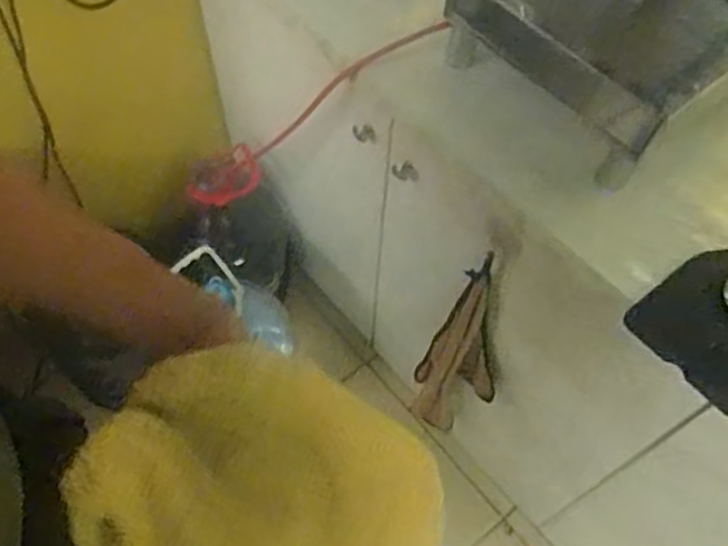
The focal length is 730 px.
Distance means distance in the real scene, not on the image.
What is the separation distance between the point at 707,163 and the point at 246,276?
769 millimetres

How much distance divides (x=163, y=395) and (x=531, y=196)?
0.493 m

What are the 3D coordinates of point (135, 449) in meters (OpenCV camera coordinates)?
(-0.141, 0.109, 0.442)

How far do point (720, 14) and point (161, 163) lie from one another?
930 millimetres

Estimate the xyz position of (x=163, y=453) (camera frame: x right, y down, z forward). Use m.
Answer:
(-0.126, 0.112, 0.448)

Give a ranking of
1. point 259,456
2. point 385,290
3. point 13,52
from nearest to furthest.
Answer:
point 259,456
point 13,52
point 385,290

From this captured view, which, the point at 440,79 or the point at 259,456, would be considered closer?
the point at 259,456

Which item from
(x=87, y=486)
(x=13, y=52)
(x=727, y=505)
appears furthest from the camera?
(x=13, y=52)

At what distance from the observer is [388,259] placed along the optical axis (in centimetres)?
122.7

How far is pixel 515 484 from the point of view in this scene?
1349mm

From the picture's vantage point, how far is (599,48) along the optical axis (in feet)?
2.422

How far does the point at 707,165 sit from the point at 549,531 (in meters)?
0.726

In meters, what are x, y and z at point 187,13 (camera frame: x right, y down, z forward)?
(-0.283, -0.417, 1.135)

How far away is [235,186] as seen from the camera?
1.303 m

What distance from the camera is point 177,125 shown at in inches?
51.06

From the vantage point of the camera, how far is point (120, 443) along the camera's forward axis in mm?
439

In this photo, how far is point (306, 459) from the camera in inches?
18.70

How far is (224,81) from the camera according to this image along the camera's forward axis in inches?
48.85

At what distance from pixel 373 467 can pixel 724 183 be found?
79.0cm

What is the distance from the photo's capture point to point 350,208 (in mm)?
1189

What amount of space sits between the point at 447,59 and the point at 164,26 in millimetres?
514

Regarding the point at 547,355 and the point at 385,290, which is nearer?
the point at 547,355

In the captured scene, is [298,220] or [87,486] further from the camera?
[298,220]
